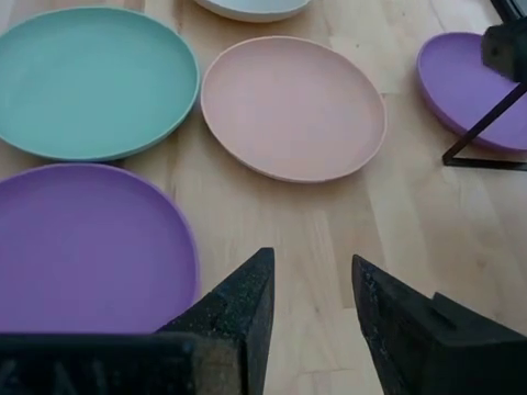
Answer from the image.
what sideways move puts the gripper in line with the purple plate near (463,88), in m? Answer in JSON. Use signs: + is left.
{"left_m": -0.23}
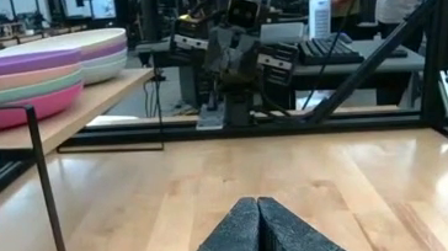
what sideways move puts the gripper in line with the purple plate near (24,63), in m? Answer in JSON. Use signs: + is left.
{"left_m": 0.18}
